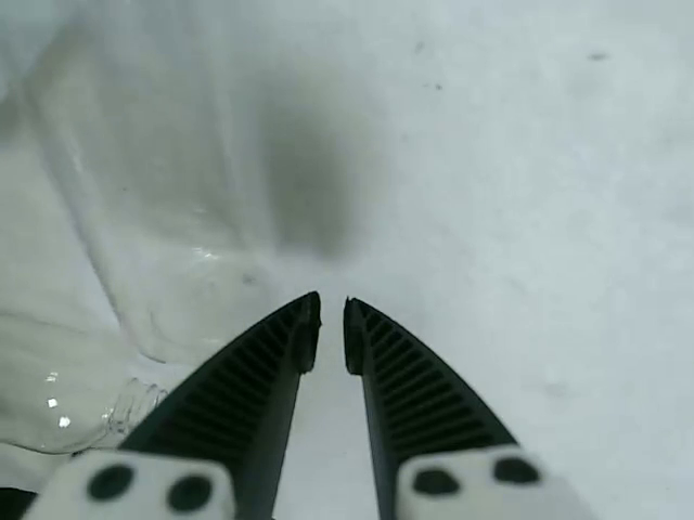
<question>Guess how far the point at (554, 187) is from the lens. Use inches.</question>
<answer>~4.5 inches.</answer>
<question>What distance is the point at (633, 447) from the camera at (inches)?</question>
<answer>~6.4 inches.</answer>
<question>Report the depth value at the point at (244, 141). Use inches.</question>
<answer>~4.7 inches.</answer>
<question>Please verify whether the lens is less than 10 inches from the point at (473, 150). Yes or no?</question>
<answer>Yes.</answer>
